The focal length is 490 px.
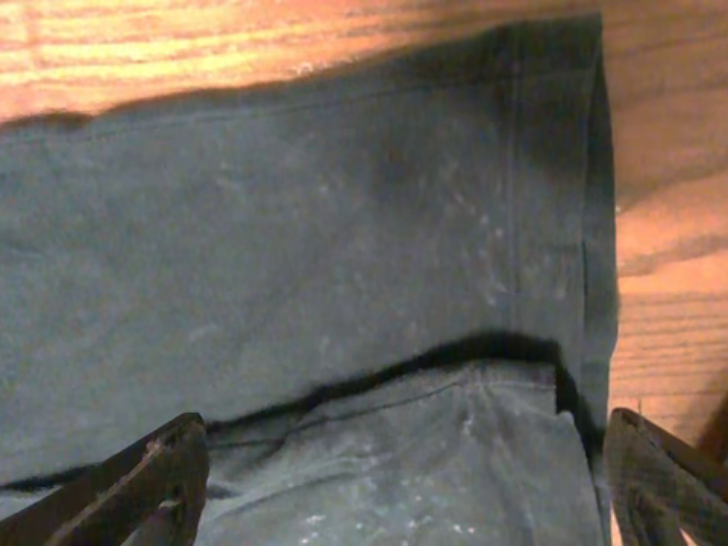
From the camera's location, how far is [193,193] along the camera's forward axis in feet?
0.55

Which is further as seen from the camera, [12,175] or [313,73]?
[12,175]

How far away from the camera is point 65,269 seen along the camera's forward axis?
18.5 cm

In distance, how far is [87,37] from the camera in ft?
0.53

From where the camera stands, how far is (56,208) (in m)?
0.18

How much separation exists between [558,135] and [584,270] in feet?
0.14

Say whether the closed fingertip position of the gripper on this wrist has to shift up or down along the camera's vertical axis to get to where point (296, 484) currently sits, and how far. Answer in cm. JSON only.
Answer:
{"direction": "down", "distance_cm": 4.6}

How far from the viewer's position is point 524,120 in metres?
0.14

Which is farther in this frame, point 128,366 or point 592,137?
point 128,366

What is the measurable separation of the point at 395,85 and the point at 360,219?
0.04 metres

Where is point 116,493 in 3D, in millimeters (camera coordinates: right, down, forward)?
(-34, 30, 69)

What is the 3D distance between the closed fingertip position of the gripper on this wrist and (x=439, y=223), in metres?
0.08

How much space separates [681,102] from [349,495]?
6.79 inches

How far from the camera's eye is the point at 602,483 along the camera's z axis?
16.6 cm

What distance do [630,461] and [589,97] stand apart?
10.4cm

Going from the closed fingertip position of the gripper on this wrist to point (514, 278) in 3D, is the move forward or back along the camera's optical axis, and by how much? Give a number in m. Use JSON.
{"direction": "forward", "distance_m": 0.060}

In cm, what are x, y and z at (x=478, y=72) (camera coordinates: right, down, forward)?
(3.4, -5.9, 14.2)

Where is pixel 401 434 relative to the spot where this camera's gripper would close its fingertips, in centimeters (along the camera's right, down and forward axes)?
(0.6, 2.3, 8.1)

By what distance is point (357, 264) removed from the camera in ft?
0.54

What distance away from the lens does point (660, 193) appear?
5.53 inches

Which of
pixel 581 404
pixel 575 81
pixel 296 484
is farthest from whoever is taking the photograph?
pixel 296 484

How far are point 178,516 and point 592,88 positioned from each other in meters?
0.15

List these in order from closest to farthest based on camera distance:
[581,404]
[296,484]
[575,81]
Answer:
[575,81]
[581,404]
[296,484]

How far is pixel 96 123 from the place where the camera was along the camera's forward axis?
169 mm

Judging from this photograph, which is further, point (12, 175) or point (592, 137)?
point (12, 175)

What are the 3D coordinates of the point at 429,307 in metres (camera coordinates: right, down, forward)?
(0.022, 0.011, 0.163)
